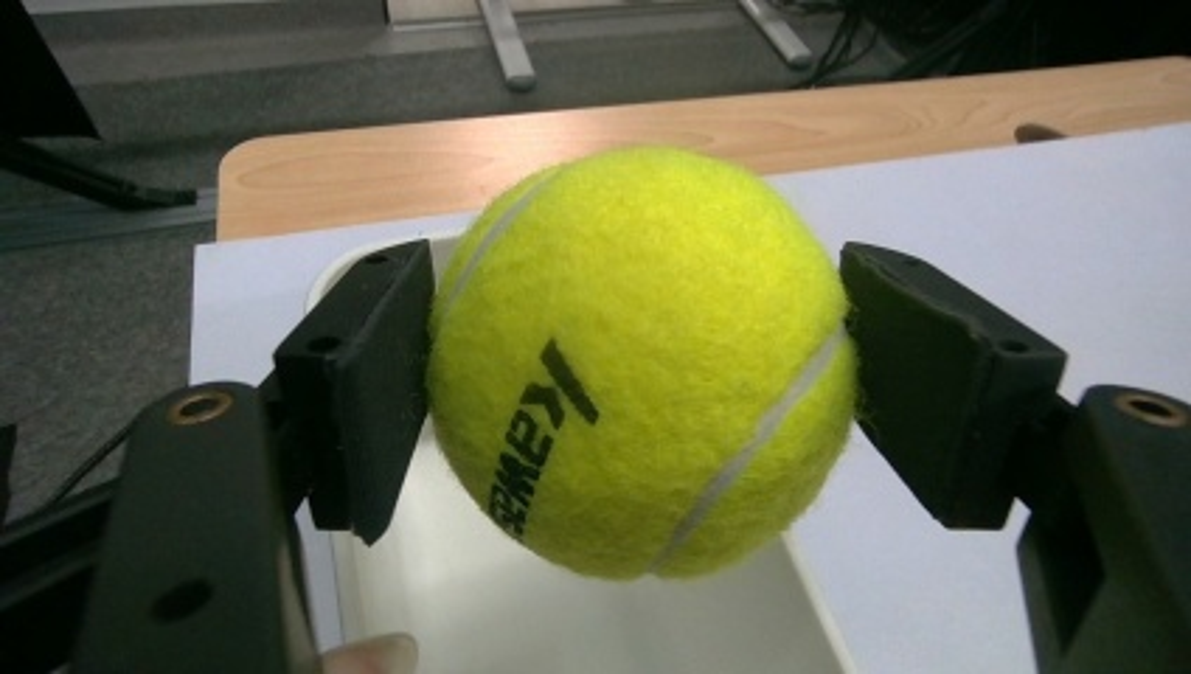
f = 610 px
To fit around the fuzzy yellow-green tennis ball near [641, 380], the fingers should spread 53mm.
